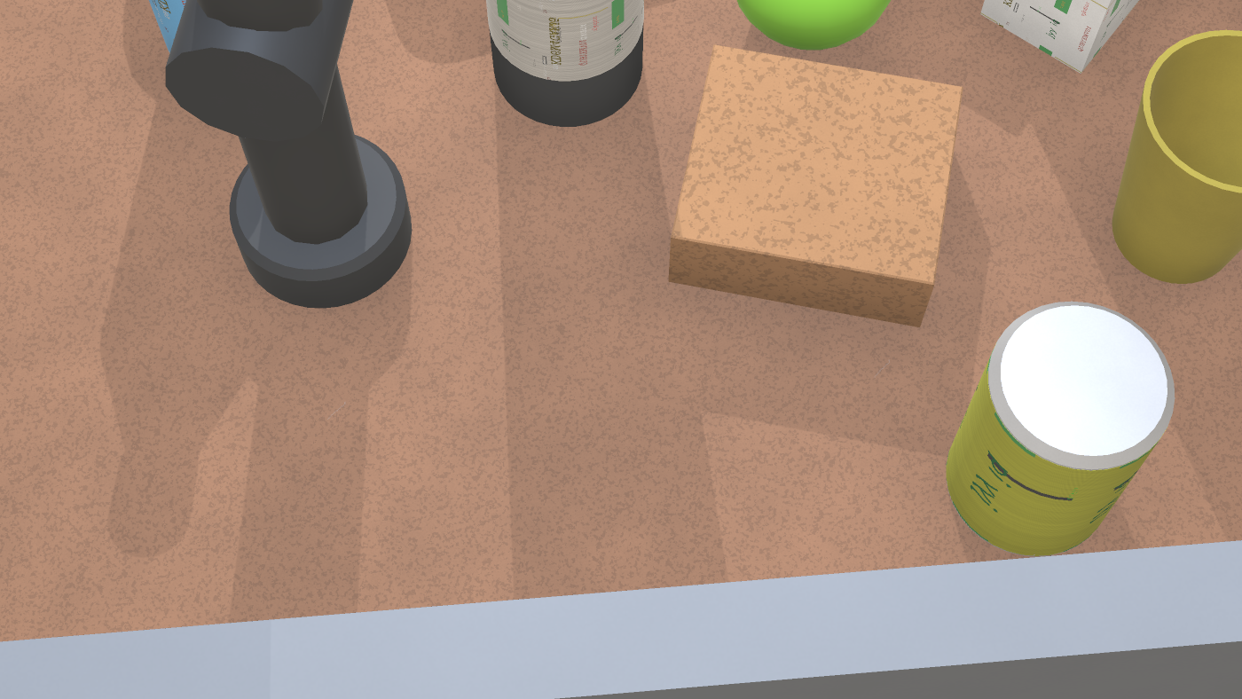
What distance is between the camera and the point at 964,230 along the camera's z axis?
2.812 ft

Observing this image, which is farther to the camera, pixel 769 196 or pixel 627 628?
pixel 769 196

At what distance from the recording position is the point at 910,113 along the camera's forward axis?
834 mm

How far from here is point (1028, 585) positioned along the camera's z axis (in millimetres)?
342

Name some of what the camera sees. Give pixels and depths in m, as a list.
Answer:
- cup [1206,134]: 0.835 m

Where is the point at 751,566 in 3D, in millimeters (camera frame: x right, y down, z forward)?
(58, 96, 782)

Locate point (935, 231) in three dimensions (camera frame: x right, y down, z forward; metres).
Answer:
(0.144, -0.054, 0.806)

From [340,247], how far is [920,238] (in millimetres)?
266

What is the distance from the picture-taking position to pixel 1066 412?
0.69m

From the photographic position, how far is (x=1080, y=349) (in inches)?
27.80

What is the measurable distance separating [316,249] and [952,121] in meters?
0.30

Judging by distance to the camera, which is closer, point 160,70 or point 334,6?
point 334,6

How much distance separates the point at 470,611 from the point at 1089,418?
1.358ft

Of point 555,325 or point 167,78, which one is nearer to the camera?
point 167,78

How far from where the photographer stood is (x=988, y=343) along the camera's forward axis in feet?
2.72

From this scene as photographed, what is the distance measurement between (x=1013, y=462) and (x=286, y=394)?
332mm

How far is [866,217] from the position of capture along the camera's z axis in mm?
809

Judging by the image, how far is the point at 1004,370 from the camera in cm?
70.2
